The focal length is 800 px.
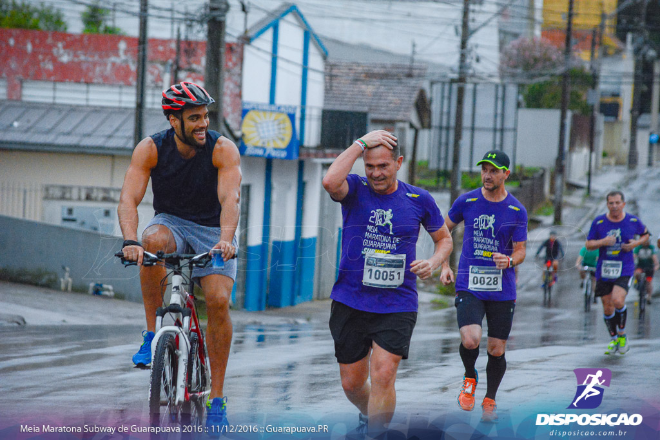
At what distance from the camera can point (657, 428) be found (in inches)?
220

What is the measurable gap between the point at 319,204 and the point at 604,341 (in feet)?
30.6

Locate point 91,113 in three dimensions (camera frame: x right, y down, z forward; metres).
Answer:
(-5.24, -2.33, 17.61)

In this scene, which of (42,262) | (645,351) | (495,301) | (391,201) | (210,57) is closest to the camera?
(391,201)

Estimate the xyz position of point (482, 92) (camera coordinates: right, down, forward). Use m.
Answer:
(7.83, -6.56, 41.25)

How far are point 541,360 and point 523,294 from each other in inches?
484

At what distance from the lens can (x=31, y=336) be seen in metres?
9.89

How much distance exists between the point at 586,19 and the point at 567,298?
182ft

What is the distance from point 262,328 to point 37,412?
759cm

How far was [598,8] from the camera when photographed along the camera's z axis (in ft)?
222

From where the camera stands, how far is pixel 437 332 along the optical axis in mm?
13211

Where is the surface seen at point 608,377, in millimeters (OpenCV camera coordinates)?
(2740, 1555, 7910)

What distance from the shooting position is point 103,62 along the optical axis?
79.0 feet

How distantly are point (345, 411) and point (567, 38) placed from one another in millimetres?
29760

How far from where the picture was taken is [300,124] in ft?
62.7

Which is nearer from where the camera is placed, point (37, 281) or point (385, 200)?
point (385, 200)

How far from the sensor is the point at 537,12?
2509 inches

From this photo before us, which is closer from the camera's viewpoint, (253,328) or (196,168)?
(196,168)

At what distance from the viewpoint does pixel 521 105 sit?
4956cm

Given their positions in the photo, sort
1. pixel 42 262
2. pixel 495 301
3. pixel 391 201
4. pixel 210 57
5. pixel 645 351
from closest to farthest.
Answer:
pixel 391 201, pixel 495 301, pixel 645 351, pixel 210 57, pixel 42 262

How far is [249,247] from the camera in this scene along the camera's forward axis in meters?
15.6

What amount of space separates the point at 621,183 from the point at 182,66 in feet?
96.8
